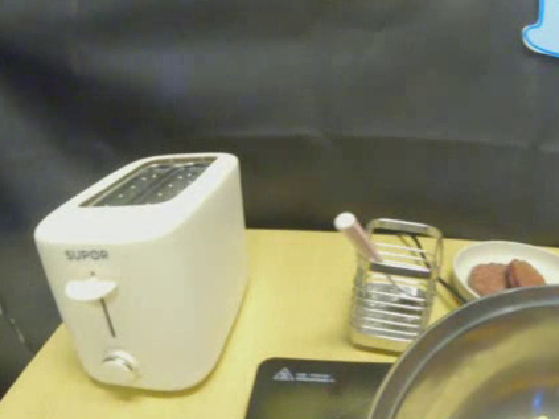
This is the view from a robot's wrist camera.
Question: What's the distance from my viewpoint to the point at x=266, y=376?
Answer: About 299 millimeters from the camera.

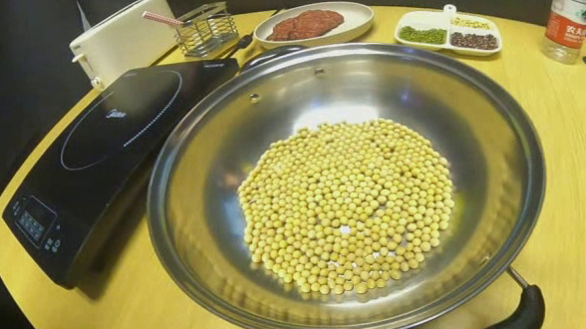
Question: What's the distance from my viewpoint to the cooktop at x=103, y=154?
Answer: About 336 millimeters from the camera.

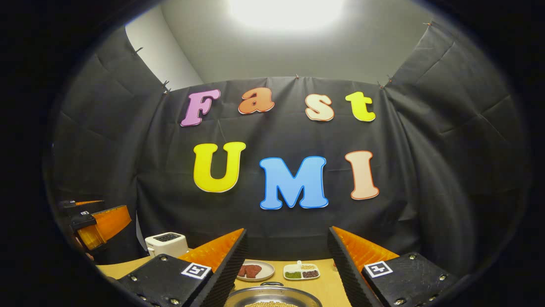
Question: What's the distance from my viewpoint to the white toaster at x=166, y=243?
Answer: About 471 millimeters from the camera.

